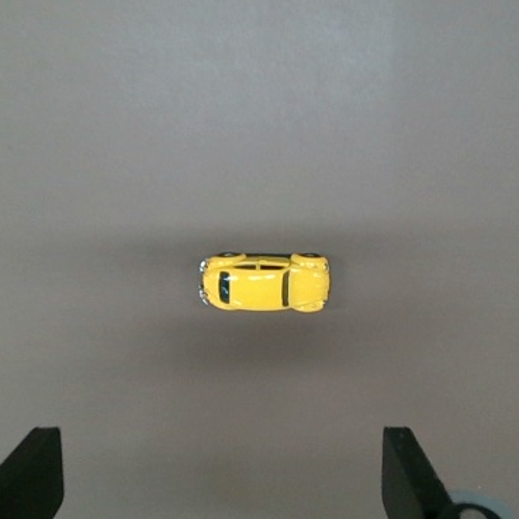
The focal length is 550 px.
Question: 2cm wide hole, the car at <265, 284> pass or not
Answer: Nope

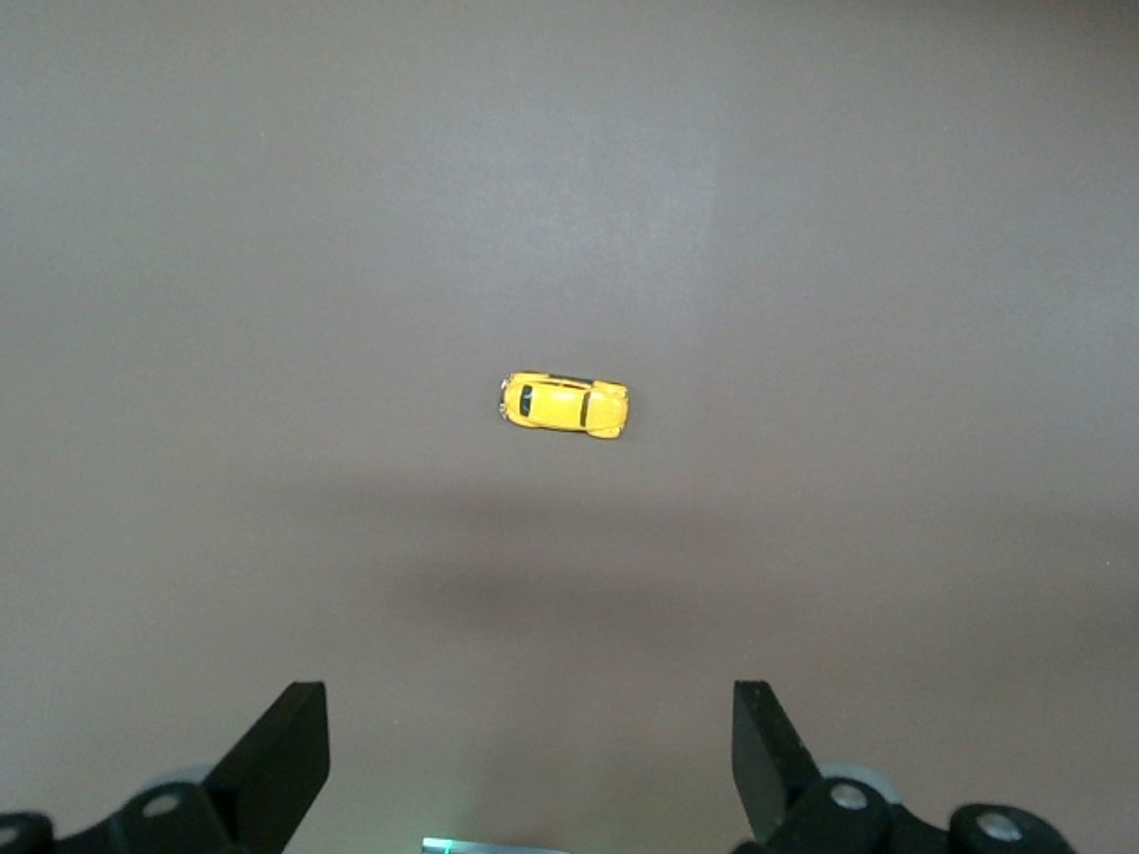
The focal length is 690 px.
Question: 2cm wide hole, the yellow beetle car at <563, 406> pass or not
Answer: Nope

